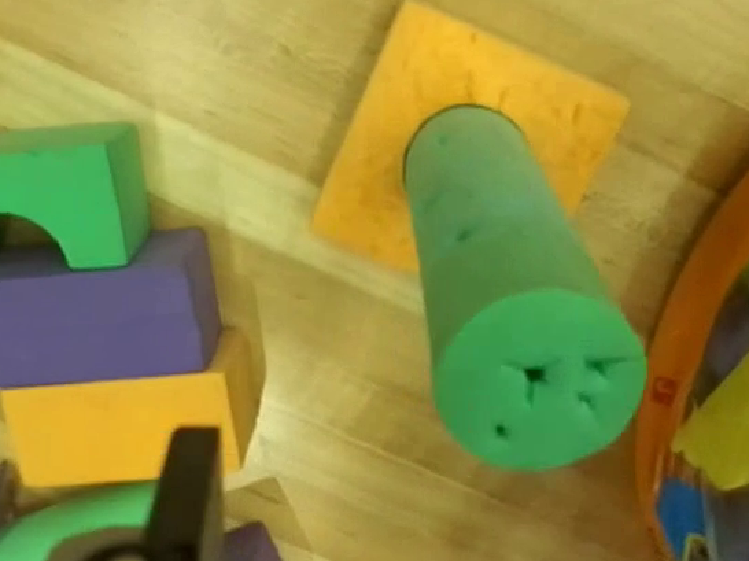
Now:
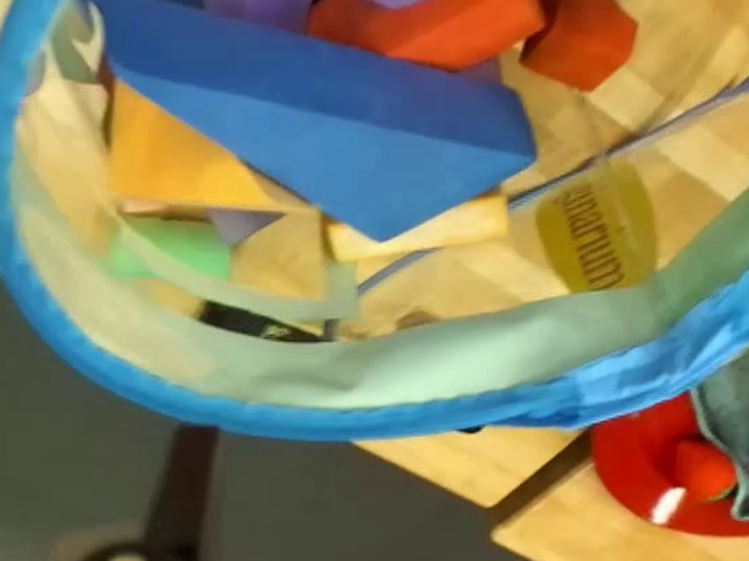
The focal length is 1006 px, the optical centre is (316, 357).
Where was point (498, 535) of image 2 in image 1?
out of view
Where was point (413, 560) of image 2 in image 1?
out of view
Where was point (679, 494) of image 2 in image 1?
out of view
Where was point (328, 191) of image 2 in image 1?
out of view
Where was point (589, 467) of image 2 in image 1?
out of view
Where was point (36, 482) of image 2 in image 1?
out of view
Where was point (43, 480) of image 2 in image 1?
out of view
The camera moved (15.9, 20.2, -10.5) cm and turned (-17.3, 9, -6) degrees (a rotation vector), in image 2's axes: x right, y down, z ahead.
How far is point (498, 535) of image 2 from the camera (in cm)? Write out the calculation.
In image 1: out of view, so can't triangulate
Estimated depth: about 81.9 cm
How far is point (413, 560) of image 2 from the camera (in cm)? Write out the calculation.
In image 1: out of view, so can't triangulate
Estimated depth: about 229.9 cm
